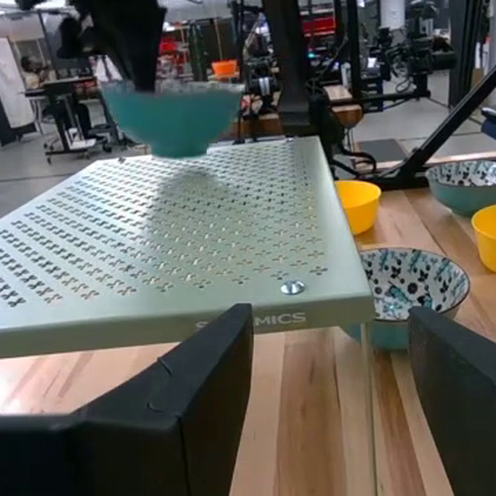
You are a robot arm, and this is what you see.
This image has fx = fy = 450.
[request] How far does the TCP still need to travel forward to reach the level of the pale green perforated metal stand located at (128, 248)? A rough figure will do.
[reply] 12 centimetres or so.
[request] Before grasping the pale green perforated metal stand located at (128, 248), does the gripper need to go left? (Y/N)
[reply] Y
